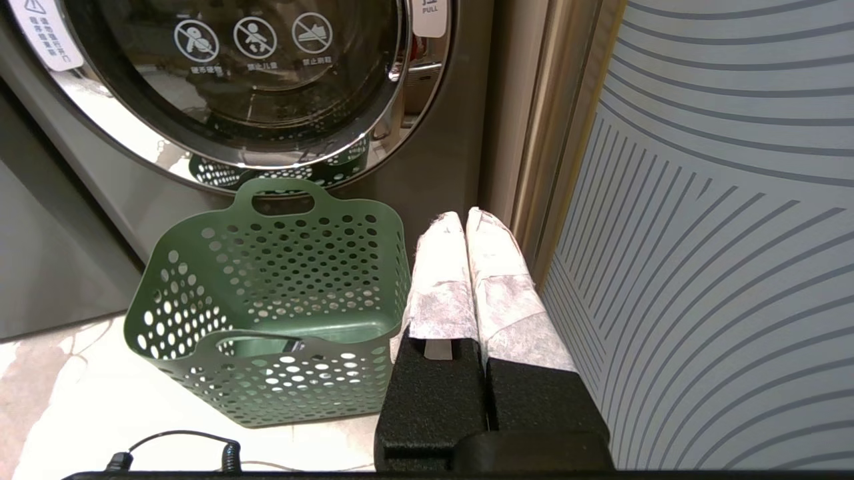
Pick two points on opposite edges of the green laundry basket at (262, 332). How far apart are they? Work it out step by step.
Physical size ≈ 40.6 cm
Edges: (236, 422), (307, 181)
Size in pixels = √((307 − 236)² + (422 − 181)²) = 251 px
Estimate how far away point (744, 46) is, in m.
0.205
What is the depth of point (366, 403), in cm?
71.0
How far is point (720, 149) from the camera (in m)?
0.230
